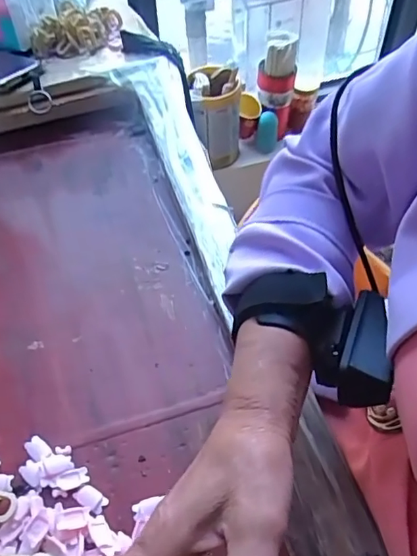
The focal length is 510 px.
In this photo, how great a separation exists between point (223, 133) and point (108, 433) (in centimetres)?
101.3

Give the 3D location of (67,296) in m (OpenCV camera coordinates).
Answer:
(-0.128, 0.018, 0.462)

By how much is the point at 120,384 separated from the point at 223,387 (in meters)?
0.08

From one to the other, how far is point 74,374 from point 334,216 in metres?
0.23

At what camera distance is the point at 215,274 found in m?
0.44

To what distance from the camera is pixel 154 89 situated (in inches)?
23.30

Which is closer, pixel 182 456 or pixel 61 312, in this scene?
pixel 182 456

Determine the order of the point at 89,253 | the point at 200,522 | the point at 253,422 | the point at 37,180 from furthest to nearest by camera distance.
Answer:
the point at 37,180 → the point at 89,253 → the point at 253,422 → the point at 200,522

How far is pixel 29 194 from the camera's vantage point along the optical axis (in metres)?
0.55

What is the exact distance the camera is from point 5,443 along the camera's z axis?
0.36 m

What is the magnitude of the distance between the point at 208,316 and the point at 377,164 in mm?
195

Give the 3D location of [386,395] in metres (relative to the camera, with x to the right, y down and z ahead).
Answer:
(0.094, 0.063, 0.265)

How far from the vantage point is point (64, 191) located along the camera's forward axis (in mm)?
553

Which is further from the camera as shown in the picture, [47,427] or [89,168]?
[89,168]

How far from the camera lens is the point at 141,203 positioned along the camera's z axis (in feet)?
1.75

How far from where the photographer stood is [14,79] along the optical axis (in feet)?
1.91

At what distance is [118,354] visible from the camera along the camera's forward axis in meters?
0.41

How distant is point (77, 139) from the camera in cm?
60.8

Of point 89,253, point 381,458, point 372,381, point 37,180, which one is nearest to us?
point 372,381

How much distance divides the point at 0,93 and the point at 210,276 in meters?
0.32

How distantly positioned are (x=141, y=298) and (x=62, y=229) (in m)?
0.13

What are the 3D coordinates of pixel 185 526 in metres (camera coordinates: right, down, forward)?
(-0.010, 0.105, 0.202)

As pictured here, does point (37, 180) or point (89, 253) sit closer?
point (89, 253)
